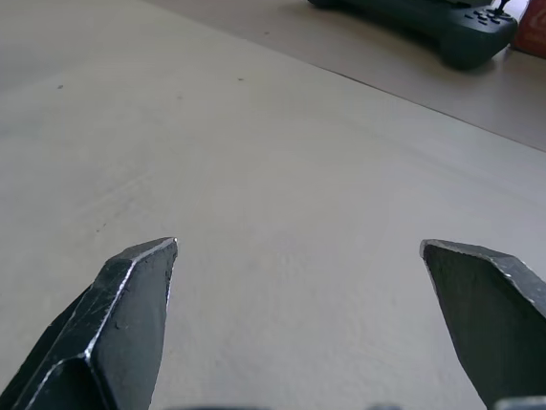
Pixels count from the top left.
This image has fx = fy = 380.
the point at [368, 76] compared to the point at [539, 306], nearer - the point at [539, 306]
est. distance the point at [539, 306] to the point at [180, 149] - 17 centimeters
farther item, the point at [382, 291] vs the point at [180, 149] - the point at [180, 149]
